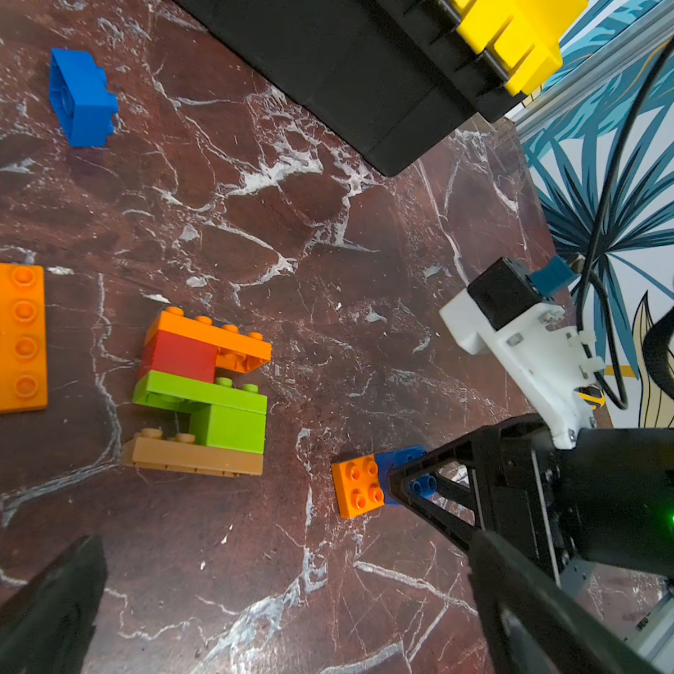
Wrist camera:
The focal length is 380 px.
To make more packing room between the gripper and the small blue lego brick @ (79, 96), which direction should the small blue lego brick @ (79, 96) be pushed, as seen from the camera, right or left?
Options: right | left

left

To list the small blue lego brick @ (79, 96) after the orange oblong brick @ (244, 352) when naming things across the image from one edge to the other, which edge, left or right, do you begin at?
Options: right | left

right

